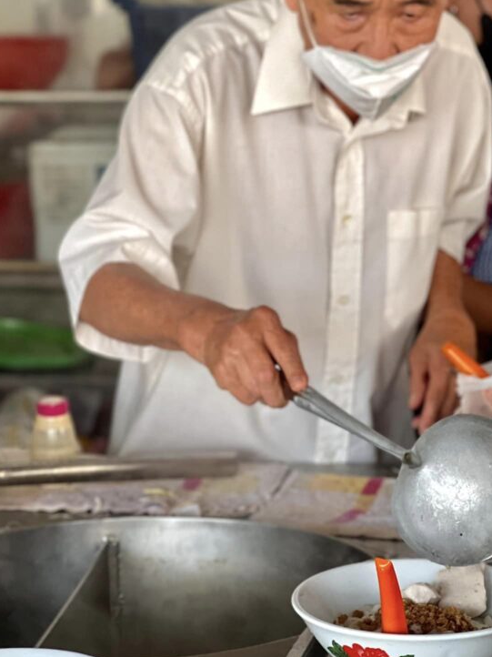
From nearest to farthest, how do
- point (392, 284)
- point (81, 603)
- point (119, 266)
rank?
1. point (81, 603)
2. point (119, 266)
3. point (392, 284)

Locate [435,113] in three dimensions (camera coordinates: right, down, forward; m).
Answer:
(0.37, -0.42, 2.48)

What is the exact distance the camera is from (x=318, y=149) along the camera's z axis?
7.69 feet

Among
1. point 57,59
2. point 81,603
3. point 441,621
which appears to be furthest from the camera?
point 57,59

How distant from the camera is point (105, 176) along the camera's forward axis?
2.23 meters

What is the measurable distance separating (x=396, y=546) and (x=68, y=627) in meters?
0.46

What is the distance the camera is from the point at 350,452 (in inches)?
95.3

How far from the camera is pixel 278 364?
5.38 ft

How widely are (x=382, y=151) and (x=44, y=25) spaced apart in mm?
1542

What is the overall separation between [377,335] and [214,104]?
548 millimetres

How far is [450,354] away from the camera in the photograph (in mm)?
1983

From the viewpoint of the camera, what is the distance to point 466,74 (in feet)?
8.30

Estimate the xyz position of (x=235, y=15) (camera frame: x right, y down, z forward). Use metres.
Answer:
(-0.02, -0.58, 2.37)

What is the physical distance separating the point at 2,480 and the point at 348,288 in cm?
75

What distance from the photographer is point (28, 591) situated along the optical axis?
185 centimetres

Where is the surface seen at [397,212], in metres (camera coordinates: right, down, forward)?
(0.29, -0.22, 2.43)

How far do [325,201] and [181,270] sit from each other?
0.98ft

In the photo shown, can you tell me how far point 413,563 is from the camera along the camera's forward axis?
1470 mm

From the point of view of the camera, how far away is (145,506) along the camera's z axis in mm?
1924

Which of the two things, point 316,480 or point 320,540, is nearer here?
point 320,540

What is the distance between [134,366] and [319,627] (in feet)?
4.26

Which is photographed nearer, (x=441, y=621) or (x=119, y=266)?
(x=441, y=621)

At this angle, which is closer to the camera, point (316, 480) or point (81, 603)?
point (81, 603)
